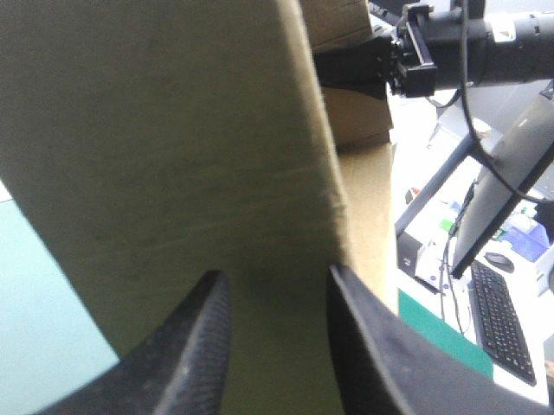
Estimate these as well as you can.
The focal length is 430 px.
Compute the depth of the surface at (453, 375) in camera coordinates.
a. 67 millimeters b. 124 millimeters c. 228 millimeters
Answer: a. 67 millimeters
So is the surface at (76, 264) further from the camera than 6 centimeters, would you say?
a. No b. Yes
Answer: b. Yes
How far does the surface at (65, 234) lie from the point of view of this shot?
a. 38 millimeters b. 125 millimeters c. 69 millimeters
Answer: b. 125 millimeters
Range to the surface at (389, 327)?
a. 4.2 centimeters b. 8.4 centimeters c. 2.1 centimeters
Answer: b. 8.4 centimeters
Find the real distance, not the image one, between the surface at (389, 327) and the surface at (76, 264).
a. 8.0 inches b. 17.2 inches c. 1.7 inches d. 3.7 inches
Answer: d. 3.7 inches
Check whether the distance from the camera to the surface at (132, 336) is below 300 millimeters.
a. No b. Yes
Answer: b. Yes
